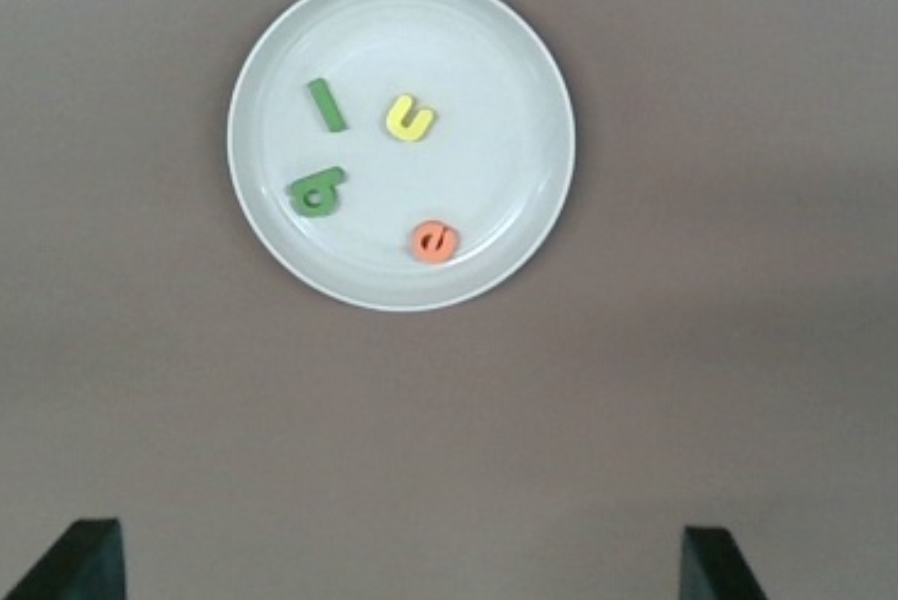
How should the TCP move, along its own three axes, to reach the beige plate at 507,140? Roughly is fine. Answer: right 1 inch; up 2 inches; forward 16 inches
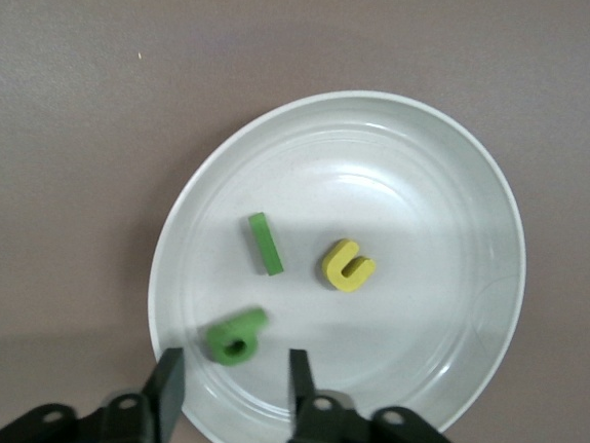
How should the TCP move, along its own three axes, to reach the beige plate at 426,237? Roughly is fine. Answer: right 4 inches; up 2 inches; forward 2 inches
